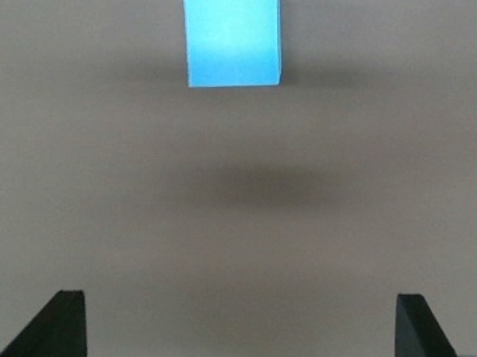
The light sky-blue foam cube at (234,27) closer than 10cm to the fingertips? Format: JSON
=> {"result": false}
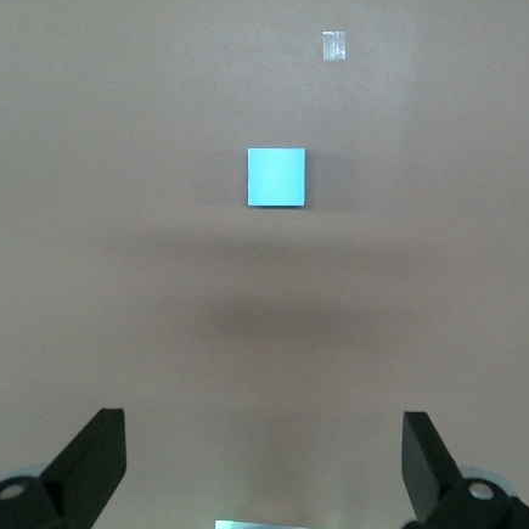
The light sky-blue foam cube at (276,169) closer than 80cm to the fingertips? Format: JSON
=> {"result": true}
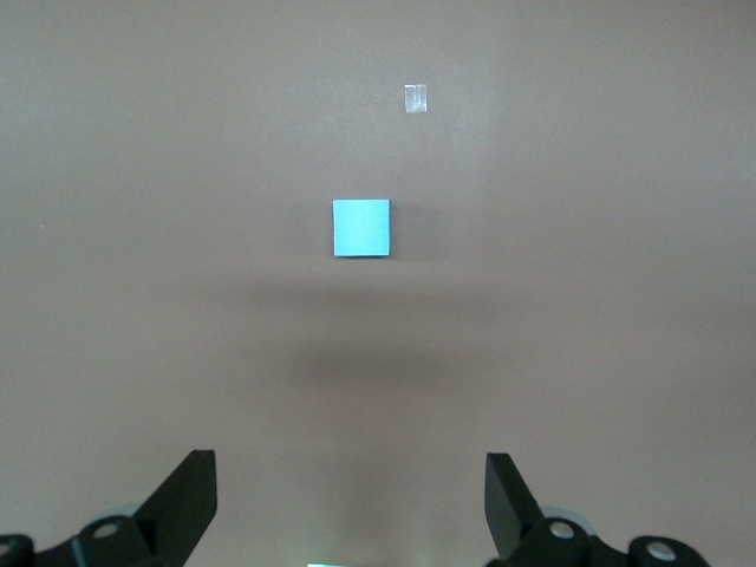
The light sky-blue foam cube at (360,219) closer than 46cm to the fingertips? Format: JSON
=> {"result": true}
